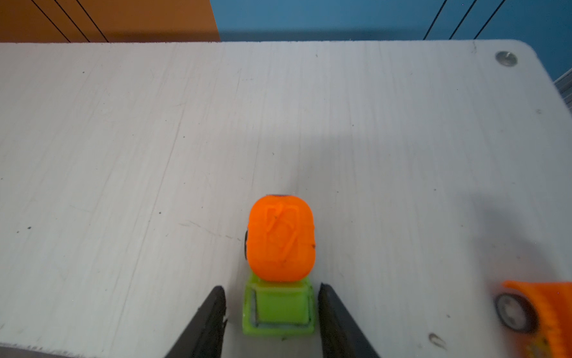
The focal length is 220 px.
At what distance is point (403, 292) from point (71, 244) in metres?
0.170

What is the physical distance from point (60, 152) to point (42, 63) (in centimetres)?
9.9

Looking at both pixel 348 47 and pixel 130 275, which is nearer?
pixel 130 275

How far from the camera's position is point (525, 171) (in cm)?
12.5

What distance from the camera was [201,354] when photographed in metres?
0.066

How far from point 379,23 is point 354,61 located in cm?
22.8

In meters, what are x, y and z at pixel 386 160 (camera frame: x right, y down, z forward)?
(0.056, -0.010, 0.128)

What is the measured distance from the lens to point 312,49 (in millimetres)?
165

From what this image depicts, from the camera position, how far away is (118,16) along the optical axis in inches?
12.31

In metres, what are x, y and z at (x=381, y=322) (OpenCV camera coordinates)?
(0.040, 0.058, 0.098)

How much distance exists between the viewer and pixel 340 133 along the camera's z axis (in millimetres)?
136

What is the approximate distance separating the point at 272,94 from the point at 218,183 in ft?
0.227

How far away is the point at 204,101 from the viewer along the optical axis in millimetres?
147

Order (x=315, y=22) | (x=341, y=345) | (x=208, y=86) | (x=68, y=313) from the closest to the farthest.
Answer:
(x=341, y=345) < (x=68, y=313) < (x=208, y=86) < (x=315, y=22)

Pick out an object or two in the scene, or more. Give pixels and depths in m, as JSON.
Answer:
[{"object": "top tier", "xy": [281, 238], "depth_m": 0.077}]

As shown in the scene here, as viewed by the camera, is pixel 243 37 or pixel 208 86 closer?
pixel 208 86

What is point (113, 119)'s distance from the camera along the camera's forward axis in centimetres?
14.3

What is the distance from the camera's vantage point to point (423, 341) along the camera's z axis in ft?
0.314
